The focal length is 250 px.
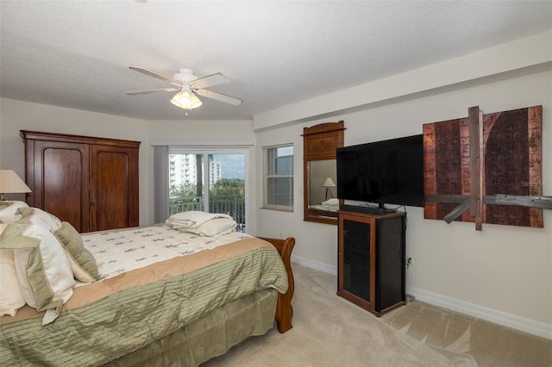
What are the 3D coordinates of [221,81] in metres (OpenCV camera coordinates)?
(-0.47, -0.88, 2.15)

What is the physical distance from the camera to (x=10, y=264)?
116 centimetres

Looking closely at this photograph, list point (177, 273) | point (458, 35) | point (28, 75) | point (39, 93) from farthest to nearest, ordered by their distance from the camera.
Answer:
point (39, 93) > point (28, 75) > point (458, 35) > point (177, 273)

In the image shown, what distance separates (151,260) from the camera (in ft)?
5.80

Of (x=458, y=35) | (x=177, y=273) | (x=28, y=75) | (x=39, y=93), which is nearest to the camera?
(x=177, y=273)

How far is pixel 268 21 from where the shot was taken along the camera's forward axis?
1770mm

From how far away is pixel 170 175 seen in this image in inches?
186

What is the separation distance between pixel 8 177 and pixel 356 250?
150 inches

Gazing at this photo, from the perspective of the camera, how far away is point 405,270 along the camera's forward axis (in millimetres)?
2824

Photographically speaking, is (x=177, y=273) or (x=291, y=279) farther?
(x=291, y=279)

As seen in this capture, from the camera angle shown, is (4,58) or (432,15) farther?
(4,58)

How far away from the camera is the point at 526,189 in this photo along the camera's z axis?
84.7 inches

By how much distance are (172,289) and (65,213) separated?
284 cm

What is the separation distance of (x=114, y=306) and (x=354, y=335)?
186 centimetres

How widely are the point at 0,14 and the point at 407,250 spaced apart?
13.3 ft

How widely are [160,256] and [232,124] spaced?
10.8ft

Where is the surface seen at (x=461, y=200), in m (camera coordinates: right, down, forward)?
(1.85, 0.17, 2.49)

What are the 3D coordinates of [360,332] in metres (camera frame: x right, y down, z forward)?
(0.75, 1.31, 2.19)

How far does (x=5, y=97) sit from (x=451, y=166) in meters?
5.50

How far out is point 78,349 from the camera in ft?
3.97

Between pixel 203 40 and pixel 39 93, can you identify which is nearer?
pixel 203 40

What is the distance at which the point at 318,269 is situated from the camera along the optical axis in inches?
148

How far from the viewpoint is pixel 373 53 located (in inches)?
88.6
